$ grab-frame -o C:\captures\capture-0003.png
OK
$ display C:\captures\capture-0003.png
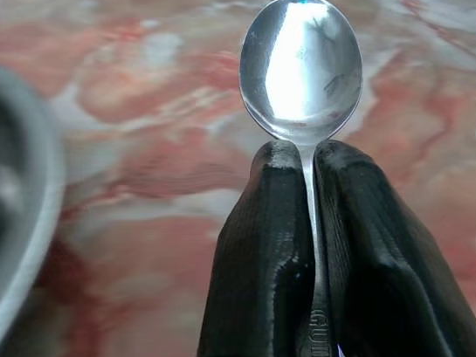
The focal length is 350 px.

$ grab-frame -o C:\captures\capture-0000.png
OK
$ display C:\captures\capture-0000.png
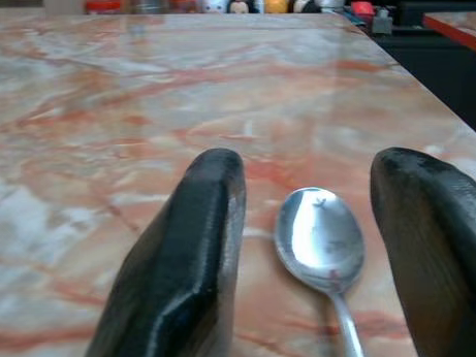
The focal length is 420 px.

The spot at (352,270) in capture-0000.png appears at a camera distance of 17.1 centimetres.
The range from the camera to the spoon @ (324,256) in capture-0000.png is 17.4 centimetres.
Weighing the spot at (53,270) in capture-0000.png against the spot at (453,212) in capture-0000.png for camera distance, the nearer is the spot at (453,212) in capture-0000.png.
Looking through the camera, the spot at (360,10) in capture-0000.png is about 138.7 centimetres away.
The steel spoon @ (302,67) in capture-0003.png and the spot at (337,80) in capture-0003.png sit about 1.3 centimetres from each other.
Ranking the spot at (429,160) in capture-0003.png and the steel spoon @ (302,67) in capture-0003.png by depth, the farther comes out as the spot at (429,160) in capture-0003.png.
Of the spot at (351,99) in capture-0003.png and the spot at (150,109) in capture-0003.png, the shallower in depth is the spot at (351,99) in capture-0003.png.
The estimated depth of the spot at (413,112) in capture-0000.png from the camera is 34.8 centimetres.
